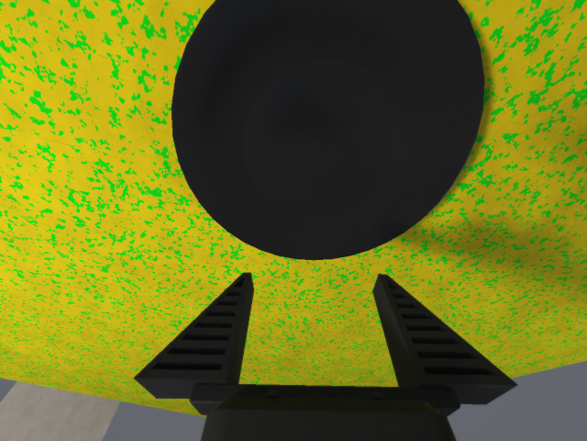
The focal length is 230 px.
* **fingertips to the plate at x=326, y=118 along approach axis:** 12.9 centimeters
* **the plate sideways distance from gripper:** right 1.5 centimeters
* **the spot at x=159, y=26 lateral side relative to the gripper:** left
* **the spot at x=319, y=107 left/right from fingers:** right 0.8 centimeters
* **the spot at x=159, y=26 offset from the fingertips along pointing direction:** 12.9 centimeters
